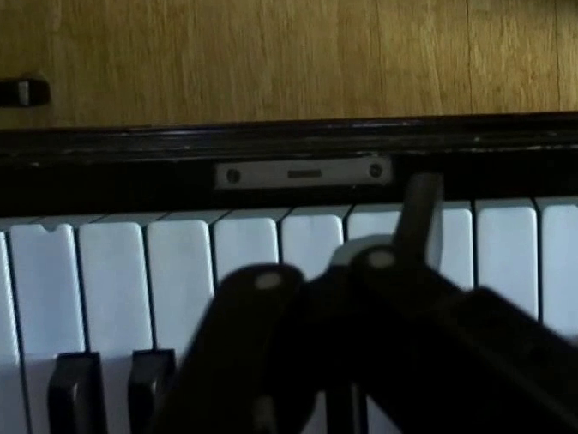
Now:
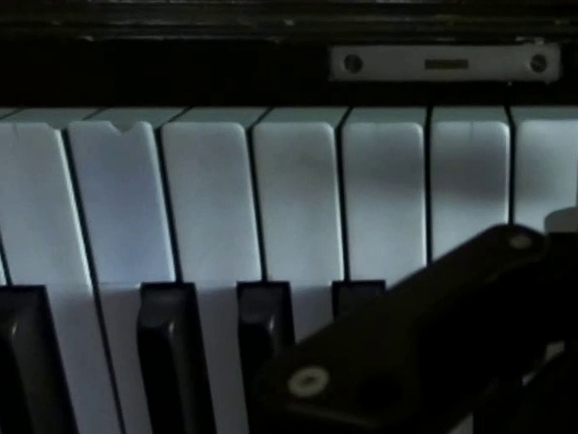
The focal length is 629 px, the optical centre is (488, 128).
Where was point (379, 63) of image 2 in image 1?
[253, 174]
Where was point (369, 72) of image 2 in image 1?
[245, 182]
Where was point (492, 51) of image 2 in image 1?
[339, 163]
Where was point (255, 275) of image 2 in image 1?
[148, 345]
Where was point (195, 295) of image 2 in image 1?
[100, 362]
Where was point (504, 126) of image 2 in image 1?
[337, 218]
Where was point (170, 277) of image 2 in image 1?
[80, 348]
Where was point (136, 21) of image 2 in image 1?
[75, 150]
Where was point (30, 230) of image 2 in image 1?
out of view
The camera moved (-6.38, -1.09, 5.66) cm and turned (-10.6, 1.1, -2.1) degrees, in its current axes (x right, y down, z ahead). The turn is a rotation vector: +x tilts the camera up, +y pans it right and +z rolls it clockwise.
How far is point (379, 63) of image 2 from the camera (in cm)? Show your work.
In image 1: (253, 174)
Lens distortion: small
Corrected for the turn = (253, 174) rotated by (10.6, -1.1, 2.1) degrees = (239, 48)
Parallax in x = 239 - 379 = -140 px
Pixels from centre = 239 - 488 = -249 px
Depth = (focal length * move right - pixels from centre * move ahead) / parallax = (629 * (-6.38) - (-249) * 5.66) / (-140) = (-4013.02 - (-1409.34)) / (-140) = -2603.68 / (-140) = 18.6 cm
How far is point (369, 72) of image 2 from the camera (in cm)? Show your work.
In image 1: (245, 182)
Lens distortion: small
Corrected for the turn = (245, 182) rotated by (10.6, -1.1, 2.1) degrees = (231, 56)
Parallax in x = 231 - 369 = -138 px
Pixels from centre = 231 - 488 = -257 px
Depth = (focal length * move right - pixels from centre * move ahead) / parallax = (629 * (-6.38) - (-257) * 5.66) / (-138) = (-4013.02 - (-1454.62)) / (-138) = -2558.4 / (-138) = 18.5 cm
